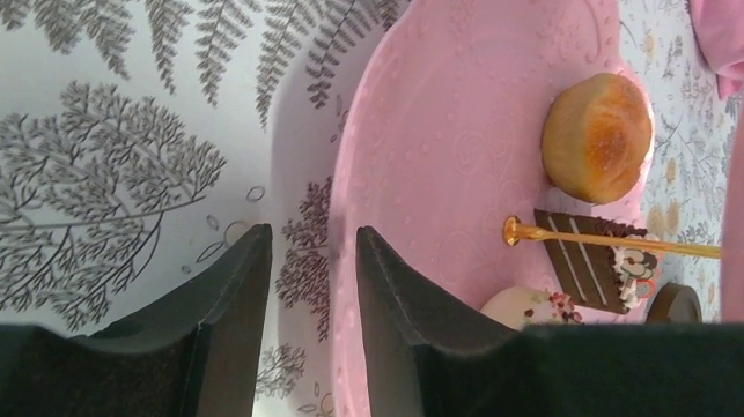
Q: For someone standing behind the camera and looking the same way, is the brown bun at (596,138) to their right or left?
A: right
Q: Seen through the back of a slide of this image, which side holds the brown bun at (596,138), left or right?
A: left
